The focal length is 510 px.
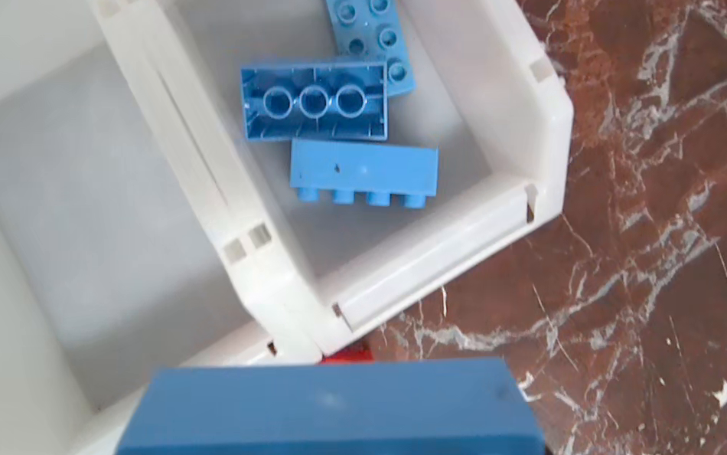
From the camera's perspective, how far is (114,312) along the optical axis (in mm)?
244

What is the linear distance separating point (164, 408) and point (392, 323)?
0.188 metres

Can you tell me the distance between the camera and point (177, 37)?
0.166 m

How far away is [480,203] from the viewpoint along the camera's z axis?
8.68 inches

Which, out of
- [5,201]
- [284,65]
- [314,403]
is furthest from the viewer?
[5,201]

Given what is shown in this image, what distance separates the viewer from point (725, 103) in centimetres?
26.9

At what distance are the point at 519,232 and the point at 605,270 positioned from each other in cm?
6.8

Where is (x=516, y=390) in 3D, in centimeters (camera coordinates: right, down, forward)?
(2.3, 2.3, 8.4)

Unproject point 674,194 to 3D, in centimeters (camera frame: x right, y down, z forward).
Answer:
(15.6, -1.7, 27.0)

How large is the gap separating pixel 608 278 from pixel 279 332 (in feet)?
0.561

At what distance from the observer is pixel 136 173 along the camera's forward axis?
0.241 metres

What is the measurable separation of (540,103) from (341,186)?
83 millimetres

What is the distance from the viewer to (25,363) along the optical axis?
214mm

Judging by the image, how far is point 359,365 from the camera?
88mm

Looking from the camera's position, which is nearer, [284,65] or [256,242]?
[256,242]

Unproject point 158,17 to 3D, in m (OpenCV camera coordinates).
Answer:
(-0.070, -0.067, 0.165)

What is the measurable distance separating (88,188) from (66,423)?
3.82 inches

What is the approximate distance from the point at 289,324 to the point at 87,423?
11.4 cm

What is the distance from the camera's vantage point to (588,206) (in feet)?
0.872

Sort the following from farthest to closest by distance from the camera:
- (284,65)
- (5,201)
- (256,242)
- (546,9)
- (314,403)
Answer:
(546,9) > (5,201) > (284,65) > (256,242) > (314,403)

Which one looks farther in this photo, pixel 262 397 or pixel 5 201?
pixel 5 201

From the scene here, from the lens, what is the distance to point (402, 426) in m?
0.076

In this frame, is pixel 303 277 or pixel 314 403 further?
pixel 303 277
